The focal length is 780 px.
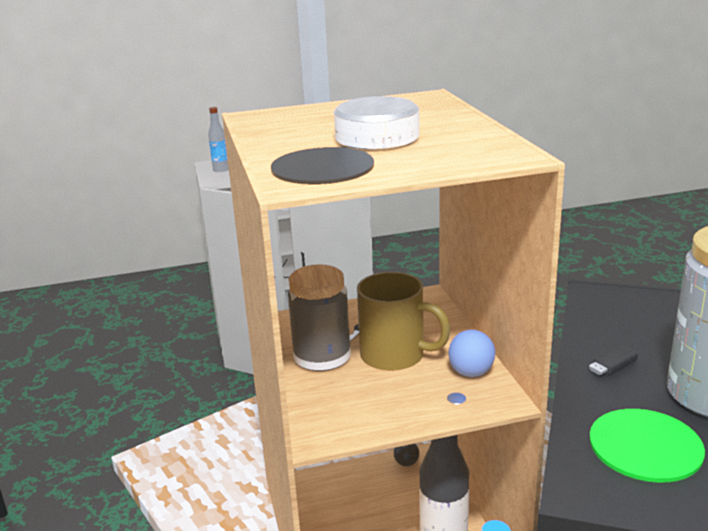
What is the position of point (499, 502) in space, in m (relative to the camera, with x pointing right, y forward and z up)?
(0.183, 0.986, -0.297)

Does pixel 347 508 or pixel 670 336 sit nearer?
pixel 670 336

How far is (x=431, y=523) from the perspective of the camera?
3.114 feet

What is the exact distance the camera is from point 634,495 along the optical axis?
59.1 centimetres

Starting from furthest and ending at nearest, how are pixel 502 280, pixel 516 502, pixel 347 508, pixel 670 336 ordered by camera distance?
1. pixel 347 508
2. pixel 516 502
3. pixel 502 280
4. pixel 670 336

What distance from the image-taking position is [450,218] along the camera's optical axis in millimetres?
1007

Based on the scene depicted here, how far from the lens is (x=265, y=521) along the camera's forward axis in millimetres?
1080

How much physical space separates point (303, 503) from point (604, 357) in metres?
0.53

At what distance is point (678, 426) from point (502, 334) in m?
0.27

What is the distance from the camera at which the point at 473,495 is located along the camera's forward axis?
42.78 inches

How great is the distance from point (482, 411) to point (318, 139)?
33.3 cm

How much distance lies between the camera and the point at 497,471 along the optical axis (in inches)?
38.40

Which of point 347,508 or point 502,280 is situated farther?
point 347,508

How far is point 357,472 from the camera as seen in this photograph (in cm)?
115.4

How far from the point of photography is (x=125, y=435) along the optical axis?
105.67 inches

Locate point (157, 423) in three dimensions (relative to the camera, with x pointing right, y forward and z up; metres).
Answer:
(-0.687, 2.738, -0.551)

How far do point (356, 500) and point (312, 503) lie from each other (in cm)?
6.1
